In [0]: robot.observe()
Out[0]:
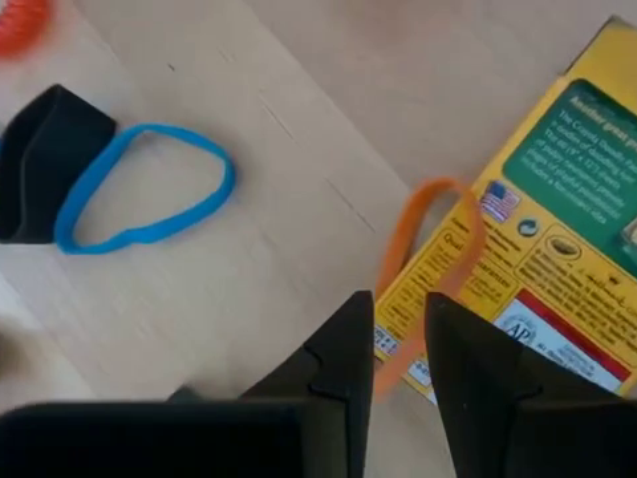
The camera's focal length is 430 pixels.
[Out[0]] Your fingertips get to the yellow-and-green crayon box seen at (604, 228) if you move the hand 6 centimetres right, 2 centimetres up and 2 centimetres forward.
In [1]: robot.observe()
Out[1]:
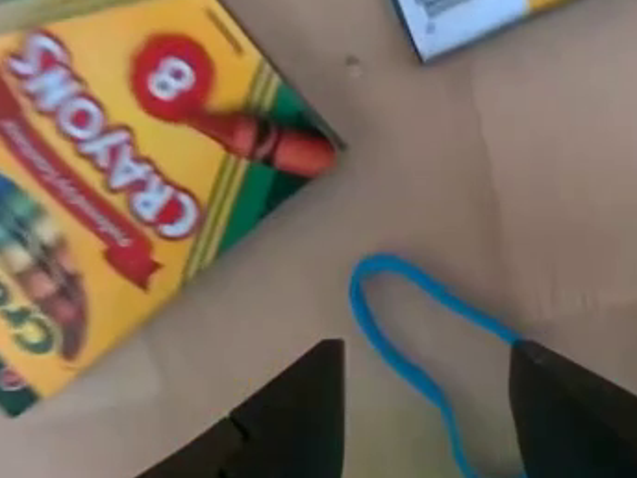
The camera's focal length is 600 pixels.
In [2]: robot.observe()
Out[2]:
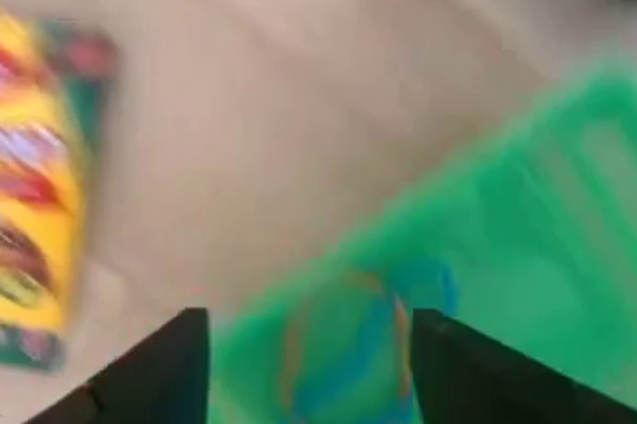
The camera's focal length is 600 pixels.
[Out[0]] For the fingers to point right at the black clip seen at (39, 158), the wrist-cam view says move up.
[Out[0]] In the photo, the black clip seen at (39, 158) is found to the left of the gripper.
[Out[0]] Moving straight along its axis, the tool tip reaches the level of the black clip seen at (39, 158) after 5 centimetres.
